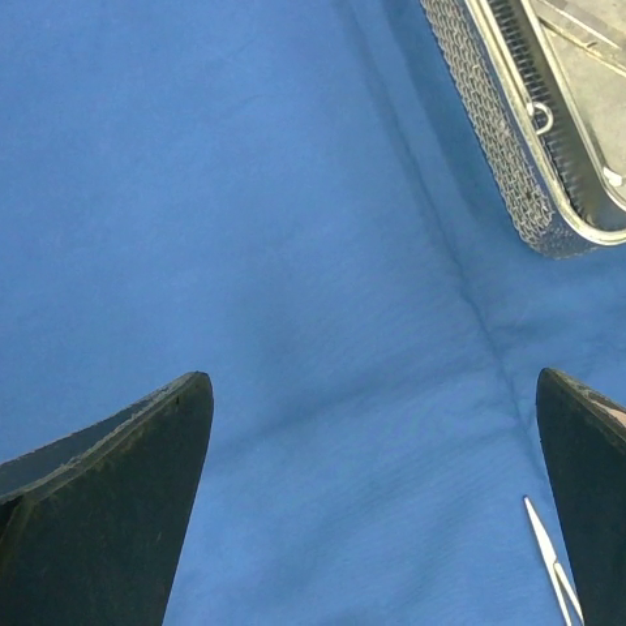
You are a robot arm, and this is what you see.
What advance is still needed to bring the fingertips level with the blade at pixel (613, 38)? Answer in centimeters. Return JSON. Answer: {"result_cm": 27.7}
What advance is still needed to bring the fingertips level with the blue cloth at pixel (153, 189)? Answer in centimeters. Return JSON. Answer: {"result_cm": 17.1}
How much lateral travel brings the tool tip in line with the blade at pixel (613, 38)? Answer in centimeters. Return JSON. Positive means right. Answer: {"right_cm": 15.1}
Left/right offset of the blue cloth at pixel (153, 189) with respect to the end effector? Answer in centimeters. Return JSON. Positive means right. Answer: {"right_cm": -12.2}
